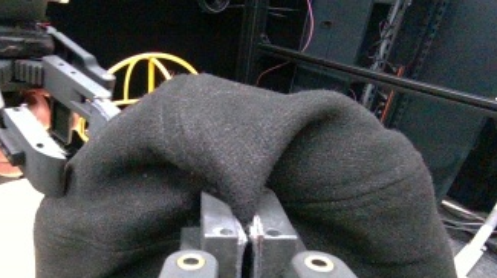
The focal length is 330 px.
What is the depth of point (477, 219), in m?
1.753
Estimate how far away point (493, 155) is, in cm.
176.1
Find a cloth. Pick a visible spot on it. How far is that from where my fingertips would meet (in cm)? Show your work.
Where the fingertips would meet: at (227, 202), depth ≈ 11.2 cm
Cloth: at (225, 138), depth ≈ 8.7 cm
Ahead = object depth − fingertip depth = 8.7 − 11.2 = -2.5 cm
Right of the fingertips ≈ -0.2 cm
Down from the fingertips ≈ -1.8 cm
Distance = √(ahead² + right² + down²) = √((-2.5)² + (-0.2)² + (-1.8)²) = 3.1 cm
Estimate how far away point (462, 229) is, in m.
1.698
